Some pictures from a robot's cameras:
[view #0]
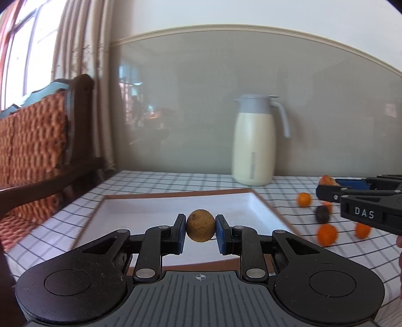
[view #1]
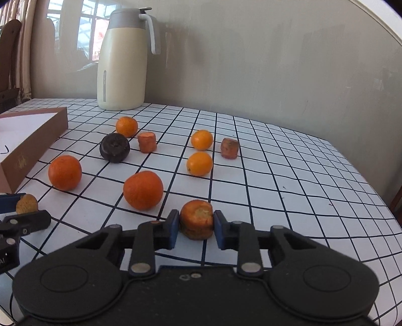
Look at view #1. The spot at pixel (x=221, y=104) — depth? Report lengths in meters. 0.519 m
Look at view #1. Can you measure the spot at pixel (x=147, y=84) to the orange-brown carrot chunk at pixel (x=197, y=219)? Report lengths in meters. 0.491 m
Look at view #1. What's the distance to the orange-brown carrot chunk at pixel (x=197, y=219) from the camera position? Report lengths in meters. 0.150 m
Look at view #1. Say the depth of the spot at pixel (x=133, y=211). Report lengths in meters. 0.175 m
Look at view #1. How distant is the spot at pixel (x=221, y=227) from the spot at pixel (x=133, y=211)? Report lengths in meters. 0.103 m
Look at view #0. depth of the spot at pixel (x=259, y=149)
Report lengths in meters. 0.518 m
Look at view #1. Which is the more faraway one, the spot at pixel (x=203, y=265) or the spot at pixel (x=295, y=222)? the spot at pixel (x=295, y=222)
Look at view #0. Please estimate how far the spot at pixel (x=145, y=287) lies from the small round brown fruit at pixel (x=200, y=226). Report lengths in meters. 0.071 m
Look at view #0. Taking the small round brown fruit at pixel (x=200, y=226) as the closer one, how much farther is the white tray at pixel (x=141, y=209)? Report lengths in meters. 0.266 m
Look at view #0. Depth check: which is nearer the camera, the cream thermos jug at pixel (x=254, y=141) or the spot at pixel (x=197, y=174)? the cream thermos jug at pixel (x=254, y=141)
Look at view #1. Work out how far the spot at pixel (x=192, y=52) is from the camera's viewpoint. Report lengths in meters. 0.449 m
